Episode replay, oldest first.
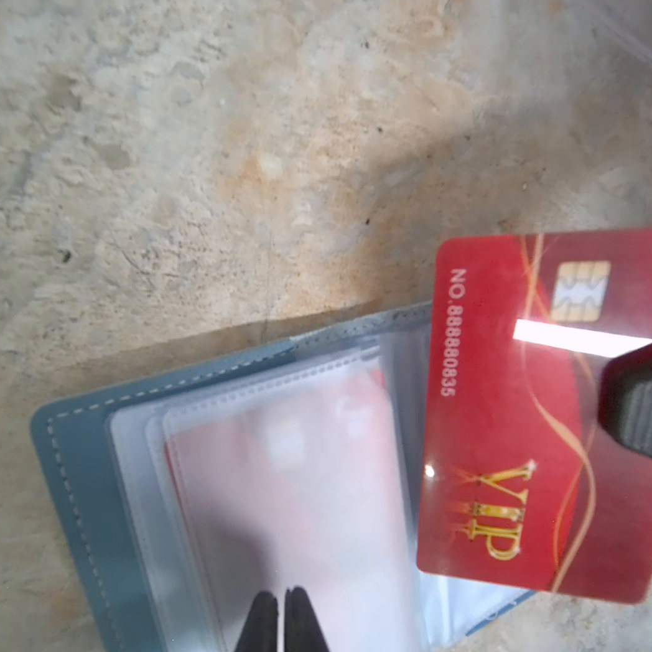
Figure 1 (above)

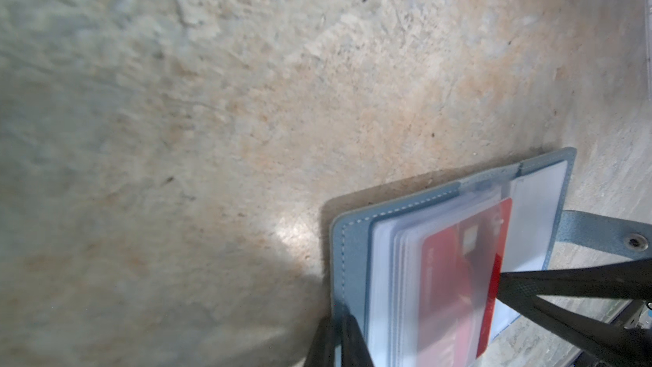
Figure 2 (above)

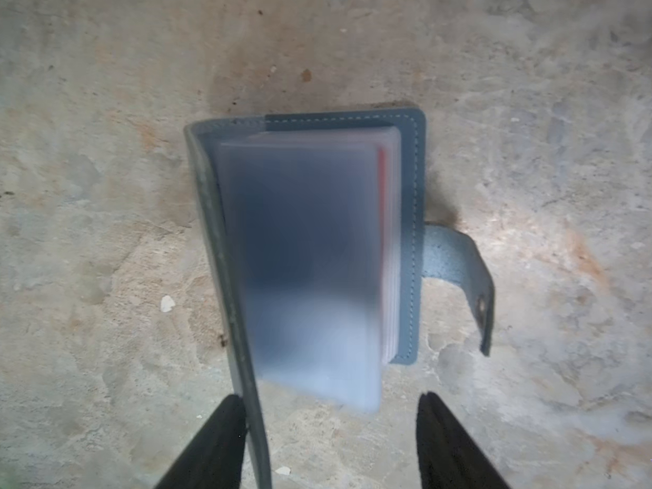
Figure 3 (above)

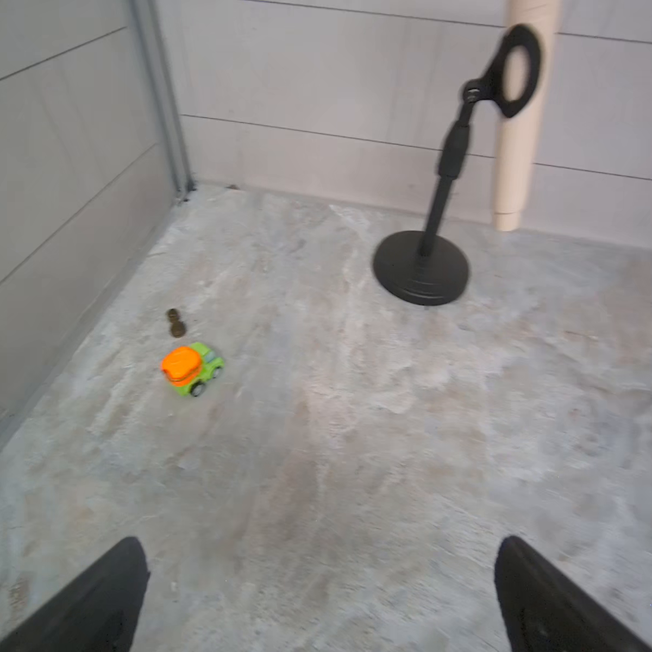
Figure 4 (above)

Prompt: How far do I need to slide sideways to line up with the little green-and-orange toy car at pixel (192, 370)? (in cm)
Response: Left 10.1 cm

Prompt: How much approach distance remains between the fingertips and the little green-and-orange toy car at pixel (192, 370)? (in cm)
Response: 20.3 cm

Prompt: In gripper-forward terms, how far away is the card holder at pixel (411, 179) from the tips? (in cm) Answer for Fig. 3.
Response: 6.3 cm

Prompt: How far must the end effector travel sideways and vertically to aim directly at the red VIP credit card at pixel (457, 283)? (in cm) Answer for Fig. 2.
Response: Right 5.3 cm, then up 0.1 cm

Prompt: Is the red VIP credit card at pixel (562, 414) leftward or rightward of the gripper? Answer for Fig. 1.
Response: Right

